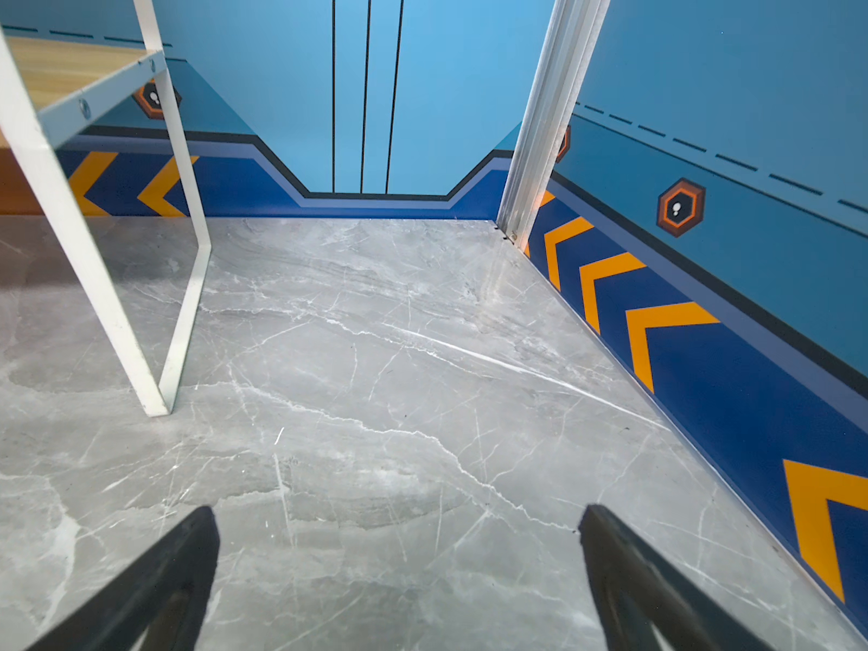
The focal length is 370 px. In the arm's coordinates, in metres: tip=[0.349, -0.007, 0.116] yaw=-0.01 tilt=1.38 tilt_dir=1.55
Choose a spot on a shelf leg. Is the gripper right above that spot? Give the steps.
Shelf leg: pixel (59, 225)
Spot straight below the gripper: (370, 645)
Offset right in the image ≈ -0.139 m
Offset up in the image ≈ 0.095 m
Image right, in the arm's axes = (cos(yaw), sin(yaw)) = (cos(-0.01), sin(-0.01)) = (1.000, -0.010)
Image up, in the arm's axes = (-sin(yaw), cos(yaw)) = (0.010, 1.000)
Move = offset right · image right + offset up · image up = -0.139 · (1.000, -0.010) + 0.095 · (0.010, 1.000) = (-0.138, 0.096) m
Target = tip + move = (0.349, -0.007) + (-0.138, 0.096) = (0.211, 0.089) m
Length of the move = √((-0.138)² + 0.096²) = 0.168 m
Lined up (within 0.02 m)? 0.168 ≥ 0.02, so no
